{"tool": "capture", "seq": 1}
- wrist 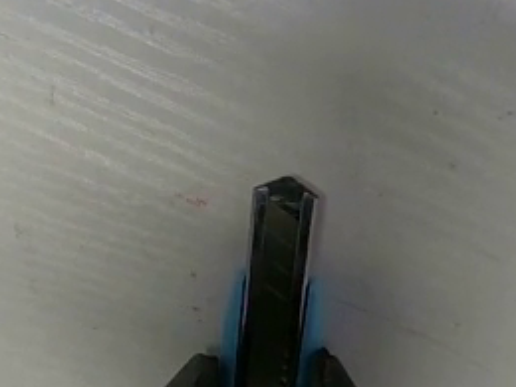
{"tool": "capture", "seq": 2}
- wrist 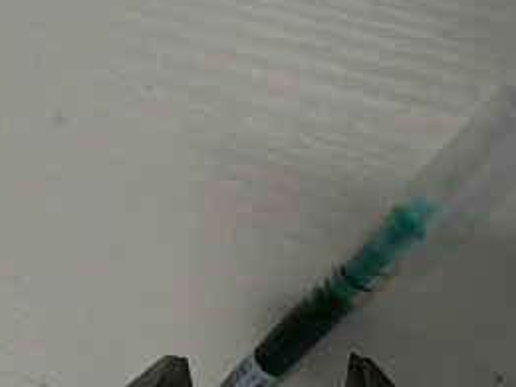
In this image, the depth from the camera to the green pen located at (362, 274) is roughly 7 inches.
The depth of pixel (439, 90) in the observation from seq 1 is 5 inches.
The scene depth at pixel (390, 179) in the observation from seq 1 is 5 inches.
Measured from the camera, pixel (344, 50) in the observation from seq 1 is 5 inches away.
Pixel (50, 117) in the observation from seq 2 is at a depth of 7 inches.
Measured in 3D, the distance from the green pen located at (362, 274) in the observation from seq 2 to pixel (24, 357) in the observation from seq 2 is 4 inches.
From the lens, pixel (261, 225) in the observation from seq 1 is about 5 inches away.
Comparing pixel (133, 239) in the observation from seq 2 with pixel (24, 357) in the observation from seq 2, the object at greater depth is pixel (24, 357) in the observation from seq 2.
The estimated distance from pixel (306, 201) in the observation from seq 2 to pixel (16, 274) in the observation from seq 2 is 3 inches.
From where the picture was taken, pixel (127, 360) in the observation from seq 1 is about 6 inches away.
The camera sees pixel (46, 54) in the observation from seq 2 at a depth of 7 inches.
